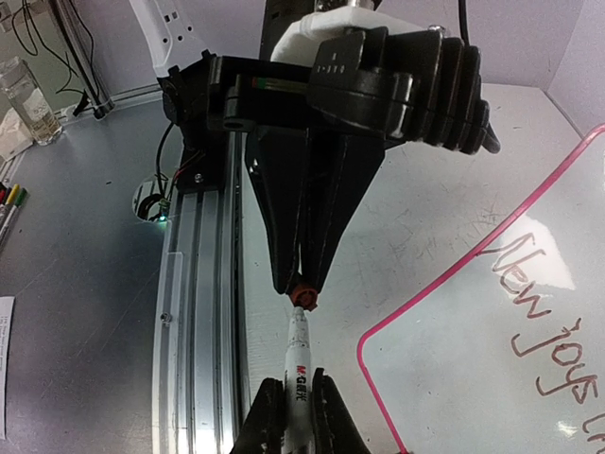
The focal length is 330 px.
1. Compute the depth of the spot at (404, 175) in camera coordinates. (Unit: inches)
approx. 17.7 inches
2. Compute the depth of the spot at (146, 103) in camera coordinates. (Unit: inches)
approx. 23.1 inches
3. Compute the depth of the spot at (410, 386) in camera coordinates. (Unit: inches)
approx. 9.7 inches
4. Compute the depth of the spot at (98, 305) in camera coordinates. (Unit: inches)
approx. 14.1 inches
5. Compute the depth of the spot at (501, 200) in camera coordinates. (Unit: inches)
approx. 16.4 inches
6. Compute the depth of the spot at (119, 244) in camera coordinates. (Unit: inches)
approx. 16.0 inches
